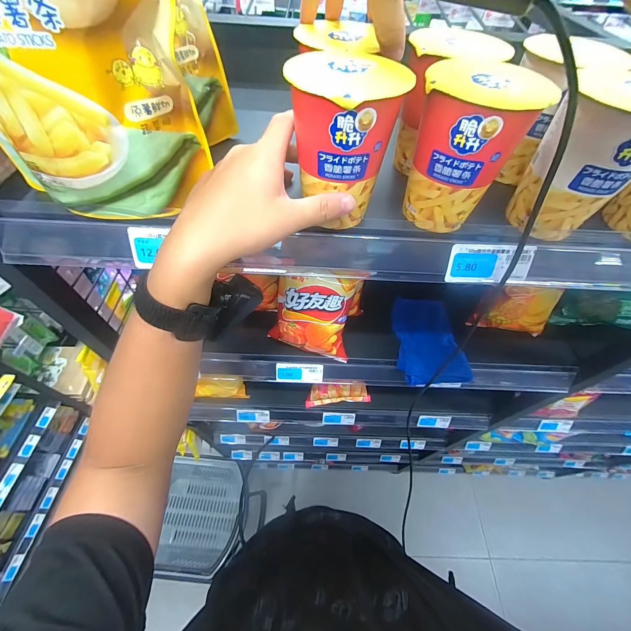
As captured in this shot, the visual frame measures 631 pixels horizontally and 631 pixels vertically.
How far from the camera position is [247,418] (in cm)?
72.6

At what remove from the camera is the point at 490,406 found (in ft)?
2.492

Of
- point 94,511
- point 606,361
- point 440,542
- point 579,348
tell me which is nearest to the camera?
point 94,511

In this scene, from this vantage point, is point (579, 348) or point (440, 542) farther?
point (440, 542)

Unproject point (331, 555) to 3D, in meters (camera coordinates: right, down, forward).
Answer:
(0.019, 0.289, 0.355)

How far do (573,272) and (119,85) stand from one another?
0.471m

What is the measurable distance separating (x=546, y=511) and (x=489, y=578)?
17.27 inches

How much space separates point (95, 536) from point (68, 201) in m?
0.278

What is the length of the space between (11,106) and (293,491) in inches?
62.63

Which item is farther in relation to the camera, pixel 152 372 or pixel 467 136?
pixel 152 372

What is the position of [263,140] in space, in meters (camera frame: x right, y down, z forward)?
(-0.041, -0.137, 0.231)

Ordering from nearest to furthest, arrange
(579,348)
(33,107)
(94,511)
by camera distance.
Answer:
(33,107)
(94,511)
(579,348)

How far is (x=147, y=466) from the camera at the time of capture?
272mm

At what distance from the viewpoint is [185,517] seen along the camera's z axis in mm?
1333

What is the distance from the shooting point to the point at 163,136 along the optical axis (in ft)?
0.765

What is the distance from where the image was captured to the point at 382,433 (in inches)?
36.82

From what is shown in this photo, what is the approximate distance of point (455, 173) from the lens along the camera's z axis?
22.7 centimetres

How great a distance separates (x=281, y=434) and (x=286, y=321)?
24.47 inches

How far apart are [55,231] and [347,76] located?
326mm

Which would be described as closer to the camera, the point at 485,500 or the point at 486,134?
the point at 486,134

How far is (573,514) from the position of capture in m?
1.381

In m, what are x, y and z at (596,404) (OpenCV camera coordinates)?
(0.924, 0.292, 0.968)

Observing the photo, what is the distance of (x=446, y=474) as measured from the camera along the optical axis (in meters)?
1.403
